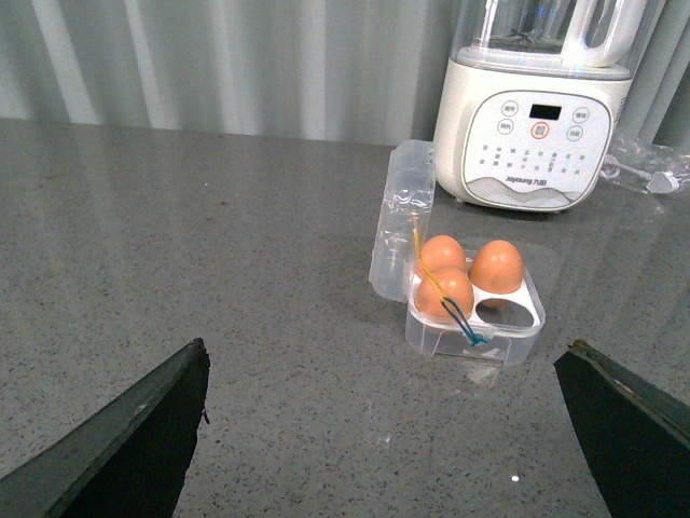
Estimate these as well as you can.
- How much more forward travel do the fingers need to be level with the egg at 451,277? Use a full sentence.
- In the pointing direction, the distance still to close between the jaws and the egg at 451,277 is 18.7 cm.
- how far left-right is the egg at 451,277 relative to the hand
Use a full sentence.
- The lateral shift required before the jaws line up with the egg at 451,277 is 6.9 cm right.
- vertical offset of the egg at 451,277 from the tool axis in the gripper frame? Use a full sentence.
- The gripper's vertical error to the egg at 451,277, expressed in its own frame, is 9.4 cm down.
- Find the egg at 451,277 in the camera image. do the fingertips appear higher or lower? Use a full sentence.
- In the camera image, the fingertips appear lower than the egg at 451,277.
